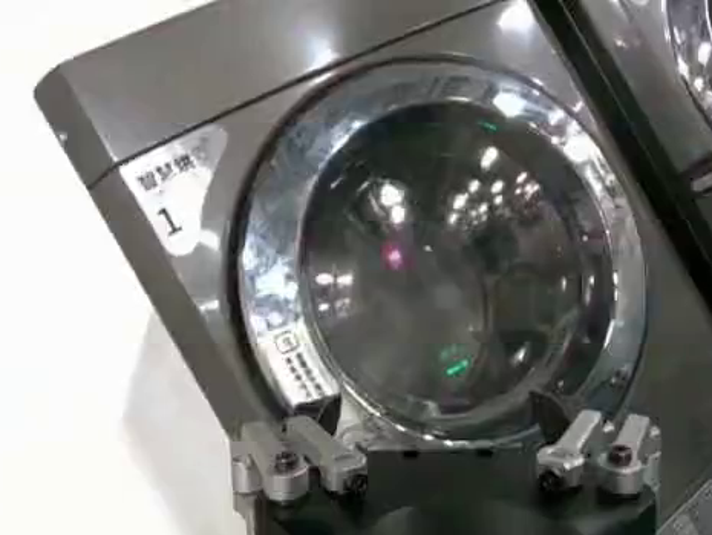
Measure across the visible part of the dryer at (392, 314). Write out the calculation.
True span ≈ 62.1 cm
Edges: (218, 415), (629, 179)
Span in the image = √((629 - 218)² + (415 - 179)²) = 474 px
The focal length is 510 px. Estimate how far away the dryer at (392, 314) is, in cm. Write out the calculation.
Depth = focal length × true span / span in the image = 510 × 62.1 / 474 = 66.8 cm
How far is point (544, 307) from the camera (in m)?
0.702
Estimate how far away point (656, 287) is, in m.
0.774
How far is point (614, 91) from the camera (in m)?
0.804
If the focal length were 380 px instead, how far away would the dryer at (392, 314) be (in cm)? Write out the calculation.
Depth = focal length × true span / span in the image = 380 × 62.1 / 474 = 49.8 cm
